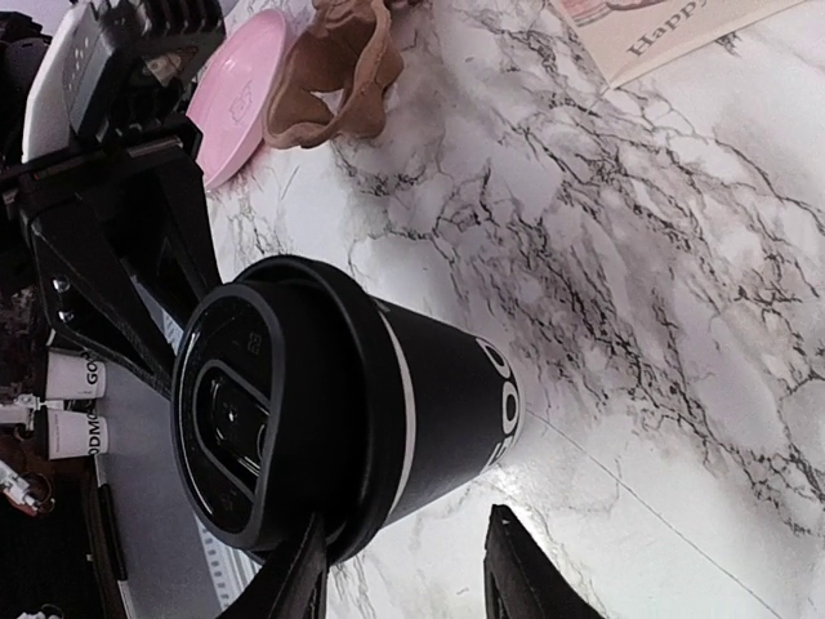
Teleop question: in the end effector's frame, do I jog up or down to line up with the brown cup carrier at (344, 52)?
up

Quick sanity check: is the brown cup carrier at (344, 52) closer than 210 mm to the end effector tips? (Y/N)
N

